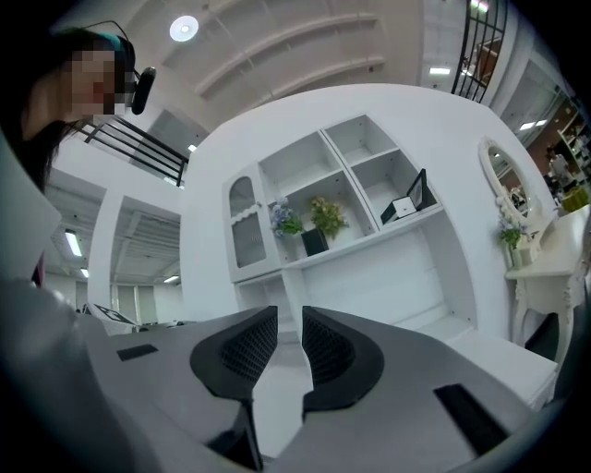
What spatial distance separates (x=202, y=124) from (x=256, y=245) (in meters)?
4.118

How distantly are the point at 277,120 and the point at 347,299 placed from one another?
5.680 ft

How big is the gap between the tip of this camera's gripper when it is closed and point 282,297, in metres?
0.762

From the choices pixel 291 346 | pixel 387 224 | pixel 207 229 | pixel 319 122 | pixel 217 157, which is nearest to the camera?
pixel 387 224

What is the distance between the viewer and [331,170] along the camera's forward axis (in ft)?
2.816

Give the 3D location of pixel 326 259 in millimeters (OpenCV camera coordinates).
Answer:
(157, 115, 674)

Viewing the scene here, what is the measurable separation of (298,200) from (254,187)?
0.259 meters

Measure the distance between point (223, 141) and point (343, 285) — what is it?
7.245ft

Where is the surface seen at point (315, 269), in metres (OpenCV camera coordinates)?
(0.118, 0.190, 0.774)

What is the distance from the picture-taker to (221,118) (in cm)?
312.5

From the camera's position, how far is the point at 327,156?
2.575 feet

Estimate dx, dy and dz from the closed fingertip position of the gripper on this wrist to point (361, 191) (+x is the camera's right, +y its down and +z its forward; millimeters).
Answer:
(280, -233, 417)

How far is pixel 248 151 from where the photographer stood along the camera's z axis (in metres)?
1.276

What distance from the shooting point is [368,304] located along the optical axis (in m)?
0.624

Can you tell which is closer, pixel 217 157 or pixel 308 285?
pixel 308 285

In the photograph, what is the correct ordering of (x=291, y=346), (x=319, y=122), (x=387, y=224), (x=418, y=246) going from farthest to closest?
1. (x=319, y=122)
2. (x=291, y=346)
3. (x=418, y=246)
4. (x=387, y=224)

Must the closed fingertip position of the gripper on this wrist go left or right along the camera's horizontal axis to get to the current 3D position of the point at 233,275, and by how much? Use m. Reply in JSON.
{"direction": "left", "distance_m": 0.307}

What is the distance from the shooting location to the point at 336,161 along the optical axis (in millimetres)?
611

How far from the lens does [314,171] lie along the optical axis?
0.913m

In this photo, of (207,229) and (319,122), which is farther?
(207,229)

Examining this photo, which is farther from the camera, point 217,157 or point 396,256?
point 217,157

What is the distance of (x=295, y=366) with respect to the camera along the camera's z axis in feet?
2.062

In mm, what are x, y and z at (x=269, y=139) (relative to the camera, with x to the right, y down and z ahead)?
(-249, -952, 1203)

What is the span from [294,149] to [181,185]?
2.328 m

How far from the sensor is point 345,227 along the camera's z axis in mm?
754

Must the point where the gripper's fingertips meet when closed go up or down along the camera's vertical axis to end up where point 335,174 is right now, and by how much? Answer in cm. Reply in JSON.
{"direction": "up", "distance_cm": 33.4}

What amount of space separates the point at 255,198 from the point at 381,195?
709 mm
